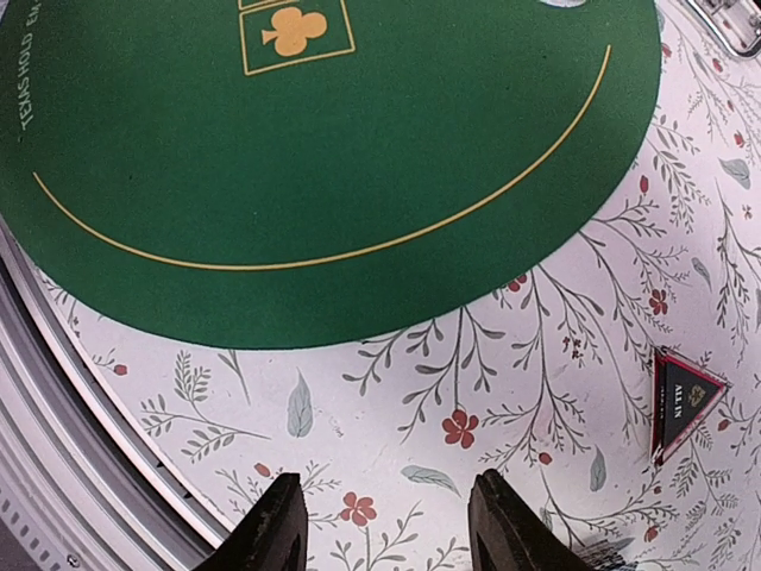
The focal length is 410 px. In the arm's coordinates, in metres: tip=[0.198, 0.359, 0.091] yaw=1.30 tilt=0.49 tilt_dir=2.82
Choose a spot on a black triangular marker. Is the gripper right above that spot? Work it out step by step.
Black triangular marker: pixel (687, 391)
Spot straight below the gripper: (382, 409)
Gap right in the picture: about 0.165 m
Gap up in the picture: about -0.007 m (measured parallel to the ground, though from here the point appears above the landing spot)
Picture right, in the arm's axes = (cos(yaw), sin(yaw)) = (cos(1.30), sin(1.30)) = (0.267, 0.964)
Picture up, in the arm's axes = (-sin(yaw), cos(yaw)) = (-0.964, 0.267)
Move = gap right * picture right + gap up * picture up = 0.165 * (0.267, 0.964) + (-0.007) * (-0.964, 0.267) = (0.051, 0.157) m
Target = tip + move = (0.198, 0.359) + (0.051, 0.157) = (0.249, 0.516) m
Length of the move = sqrt(0.051^2 + 0.157^2) = 0.165 m
Lined up (within 0.02 m)? 0.165 >= 0.02, so no
